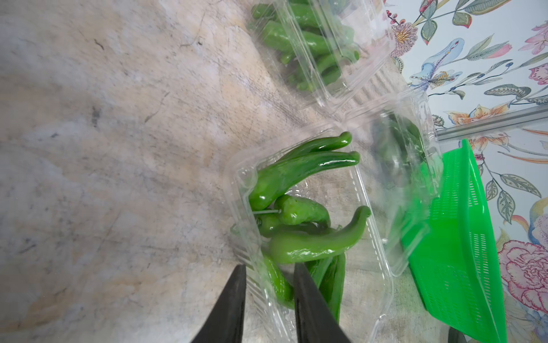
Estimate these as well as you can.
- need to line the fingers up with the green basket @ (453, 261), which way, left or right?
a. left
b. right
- b. right
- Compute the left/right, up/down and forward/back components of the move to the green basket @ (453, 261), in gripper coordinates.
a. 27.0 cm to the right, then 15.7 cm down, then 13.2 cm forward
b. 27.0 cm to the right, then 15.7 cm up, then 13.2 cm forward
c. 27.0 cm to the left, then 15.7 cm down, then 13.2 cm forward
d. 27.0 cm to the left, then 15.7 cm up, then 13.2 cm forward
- a. 27.0 cm to the right, then 15.7 cm down, then 13.2 cm forward
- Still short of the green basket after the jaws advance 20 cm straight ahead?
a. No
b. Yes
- a. No
